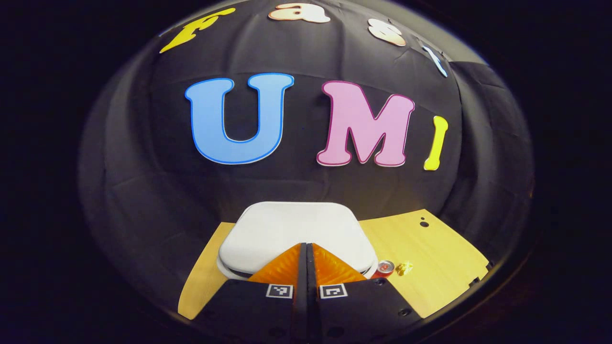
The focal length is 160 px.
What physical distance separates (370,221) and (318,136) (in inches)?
20.86

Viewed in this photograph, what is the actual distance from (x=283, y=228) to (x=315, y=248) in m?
0.079

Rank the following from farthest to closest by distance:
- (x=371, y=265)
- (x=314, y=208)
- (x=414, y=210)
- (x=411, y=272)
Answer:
(x=414, y=210) > (x=411, y=272) > (x=314, y=208) > (x=371, y=265)

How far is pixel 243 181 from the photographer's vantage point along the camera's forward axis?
1.583 feet

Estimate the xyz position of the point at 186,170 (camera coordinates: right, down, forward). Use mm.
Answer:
(-426, -23, 423)

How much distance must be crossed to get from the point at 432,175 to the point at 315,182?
2.057 ft

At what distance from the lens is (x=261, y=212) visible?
0.815 feet

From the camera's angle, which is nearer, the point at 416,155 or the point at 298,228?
the point at 298,228

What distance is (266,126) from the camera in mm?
400

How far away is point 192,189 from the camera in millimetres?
465

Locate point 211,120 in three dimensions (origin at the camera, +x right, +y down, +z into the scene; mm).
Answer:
(-273, -185, 352)

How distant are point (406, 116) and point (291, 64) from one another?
43.6 cm

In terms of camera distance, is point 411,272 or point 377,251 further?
point 377,251

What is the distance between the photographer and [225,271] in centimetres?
12.7

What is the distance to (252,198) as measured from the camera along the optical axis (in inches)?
20.77

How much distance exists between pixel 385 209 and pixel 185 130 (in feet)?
2.954

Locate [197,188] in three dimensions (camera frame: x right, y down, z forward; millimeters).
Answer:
(-405, 49, 465)

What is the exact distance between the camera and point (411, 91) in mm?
383

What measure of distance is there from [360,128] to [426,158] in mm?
392

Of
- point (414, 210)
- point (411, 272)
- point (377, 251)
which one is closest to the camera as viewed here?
point (411, 272)

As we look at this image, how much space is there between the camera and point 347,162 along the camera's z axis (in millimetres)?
498

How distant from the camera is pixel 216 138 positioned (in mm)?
383

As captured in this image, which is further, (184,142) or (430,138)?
(430,138)
